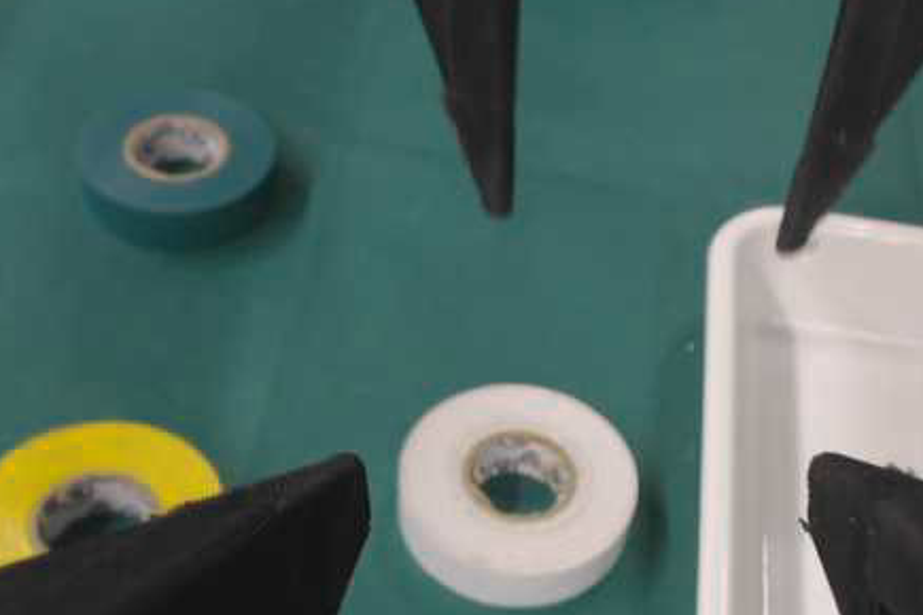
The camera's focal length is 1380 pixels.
I'd like to know which is nearer the camera: the white roll at (501, 558) or the blue roll at (175, 166). the white roll
Hey, how wide's the blue roll at (175, 166)? No need to be exact. 0.07 m
how wide would u say the white roll at (501, 558) is
No need to be exact. 0.07 m
